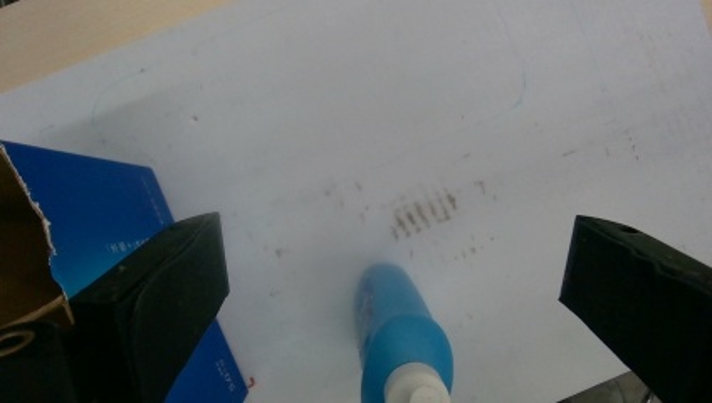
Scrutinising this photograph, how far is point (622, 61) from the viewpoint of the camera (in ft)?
1.21

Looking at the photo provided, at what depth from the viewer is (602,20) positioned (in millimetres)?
367

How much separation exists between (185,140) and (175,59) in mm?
79

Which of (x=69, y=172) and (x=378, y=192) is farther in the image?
(x=378, y=192)

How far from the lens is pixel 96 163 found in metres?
0.27

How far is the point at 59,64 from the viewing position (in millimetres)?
353

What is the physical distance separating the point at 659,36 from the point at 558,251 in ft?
0.79

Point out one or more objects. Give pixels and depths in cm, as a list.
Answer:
- blue box [109,227]: 26.0 cm

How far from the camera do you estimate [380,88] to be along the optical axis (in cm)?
36.3

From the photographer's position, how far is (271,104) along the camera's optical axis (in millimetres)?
360

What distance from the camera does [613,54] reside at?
36.9 cm

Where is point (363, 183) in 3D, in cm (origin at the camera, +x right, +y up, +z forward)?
(0.7, 1.8, 36.5)

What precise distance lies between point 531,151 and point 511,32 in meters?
0.12

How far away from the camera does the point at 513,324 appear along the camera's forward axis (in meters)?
0.37

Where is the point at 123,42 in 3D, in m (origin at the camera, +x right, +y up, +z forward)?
(-0.228, 0.156, 0.354)

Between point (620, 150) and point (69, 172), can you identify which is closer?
point (69, 172)

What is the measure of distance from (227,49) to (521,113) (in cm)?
30.0
